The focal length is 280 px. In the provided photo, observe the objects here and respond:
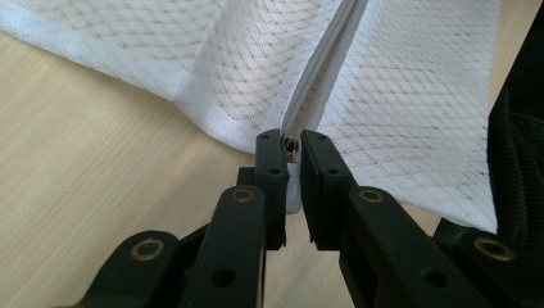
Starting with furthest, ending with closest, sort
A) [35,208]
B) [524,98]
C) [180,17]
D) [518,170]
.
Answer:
[524,98] > [518,170] > [180,17] > [35,208]

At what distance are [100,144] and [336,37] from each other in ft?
0.420

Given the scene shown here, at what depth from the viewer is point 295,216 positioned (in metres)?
0.132

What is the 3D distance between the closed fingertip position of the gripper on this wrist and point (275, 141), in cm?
2.1

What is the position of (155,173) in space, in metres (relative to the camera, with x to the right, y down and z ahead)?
(-0.051, 0.009, 0.124)

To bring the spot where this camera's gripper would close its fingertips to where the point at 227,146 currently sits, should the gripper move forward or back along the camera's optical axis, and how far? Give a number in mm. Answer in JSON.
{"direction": "forward", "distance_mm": 21}

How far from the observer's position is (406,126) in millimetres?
149

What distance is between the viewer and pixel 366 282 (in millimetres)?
67

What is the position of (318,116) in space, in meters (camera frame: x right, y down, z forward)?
(0.023, -0.017, 0.130)

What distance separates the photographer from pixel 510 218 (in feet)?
0.570

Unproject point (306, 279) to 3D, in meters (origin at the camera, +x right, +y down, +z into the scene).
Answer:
(0.017, 0.059, 0.130)

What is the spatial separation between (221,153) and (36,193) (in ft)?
0.249

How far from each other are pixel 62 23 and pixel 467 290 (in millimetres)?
167

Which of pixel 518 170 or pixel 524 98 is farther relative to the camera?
pixel 524 98

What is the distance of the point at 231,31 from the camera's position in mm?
137

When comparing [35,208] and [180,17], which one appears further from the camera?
[180,17]

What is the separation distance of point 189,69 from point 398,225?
0.106m

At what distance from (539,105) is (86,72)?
321 mm

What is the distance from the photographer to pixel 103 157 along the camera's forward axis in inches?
4.73

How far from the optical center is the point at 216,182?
0.425ft

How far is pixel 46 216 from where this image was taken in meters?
0.111

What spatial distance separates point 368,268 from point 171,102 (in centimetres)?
10.8

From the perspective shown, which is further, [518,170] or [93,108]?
[518,170]

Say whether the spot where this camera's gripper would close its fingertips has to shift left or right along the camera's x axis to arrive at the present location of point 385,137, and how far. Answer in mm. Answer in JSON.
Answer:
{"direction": "right", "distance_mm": 49}

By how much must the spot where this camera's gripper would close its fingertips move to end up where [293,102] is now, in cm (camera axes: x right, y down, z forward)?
(0.0, -3.0, 1.6)

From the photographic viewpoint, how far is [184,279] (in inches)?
2.53

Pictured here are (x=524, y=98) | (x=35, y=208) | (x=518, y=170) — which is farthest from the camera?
(x=524, y=98)
